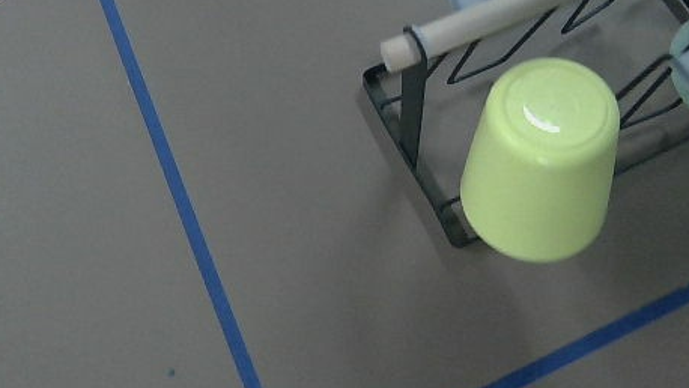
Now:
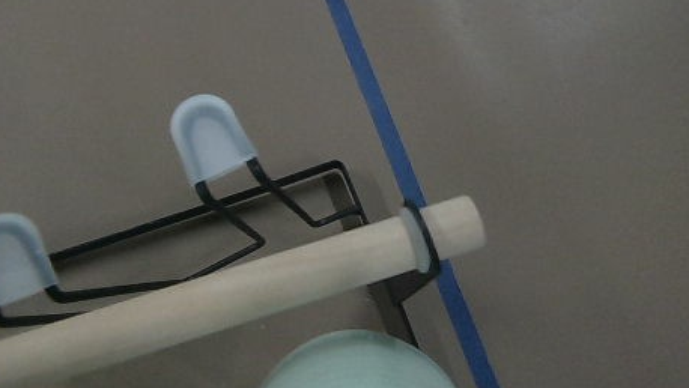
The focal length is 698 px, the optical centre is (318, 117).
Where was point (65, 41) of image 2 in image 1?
out of view
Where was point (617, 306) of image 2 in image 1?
out of view
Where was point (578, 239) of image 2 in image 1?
out of view
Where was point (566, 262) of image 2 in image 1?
out of view
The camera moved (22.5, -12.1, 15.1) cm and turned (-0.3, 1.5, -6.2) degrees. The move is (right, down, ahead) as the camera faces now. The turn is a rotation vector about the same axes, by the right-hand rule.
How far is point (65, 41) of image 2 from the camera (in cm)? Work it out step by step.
Match in image 1: out of view, so can't triangulate
Depth by eye: about 39.4 cm
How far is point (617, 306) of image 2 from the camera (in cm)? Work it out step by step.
Match in image 1: out of view, so can't triangulate
Depth by eye: about 34.0 cm
